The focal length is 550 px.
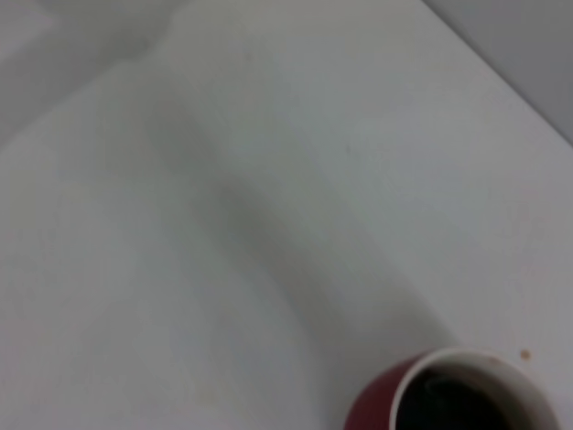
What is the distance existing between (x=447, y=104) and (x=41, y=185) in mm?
300

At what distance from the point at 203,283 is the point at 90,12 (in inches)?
9.55

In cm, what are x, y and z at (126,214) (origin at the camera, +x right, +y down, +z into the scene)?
(-10.2, 0.0, 35.6)

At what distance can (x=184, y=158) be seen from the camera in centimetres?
38.1

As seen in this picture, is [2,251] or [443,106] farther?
[443,106]

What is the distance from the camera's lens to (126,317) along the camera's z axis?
324 millimetres

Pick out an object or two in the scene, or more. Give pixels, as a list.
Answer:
- cup (378, 411)

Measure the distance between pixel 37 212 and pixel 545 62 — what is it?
36.6 cm

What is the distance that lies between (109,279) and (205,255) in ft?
0.191

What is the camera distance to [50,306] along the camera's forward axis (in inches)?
12.67

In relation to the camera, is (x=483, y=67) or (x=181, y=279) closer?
(x=181, y=279)

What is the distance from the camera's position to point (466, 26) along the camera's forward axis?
46.1 centimetres

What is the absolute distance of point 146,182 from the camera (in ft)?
1.211

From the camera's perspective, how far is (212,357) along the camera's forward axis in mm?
319

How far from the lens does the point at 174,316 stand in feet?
1.075

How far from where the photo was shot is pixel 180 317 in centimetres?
32.8

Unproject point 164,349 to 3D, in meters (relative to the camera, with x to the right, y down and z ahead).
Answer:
(-0.069, 0.077, 0.318)
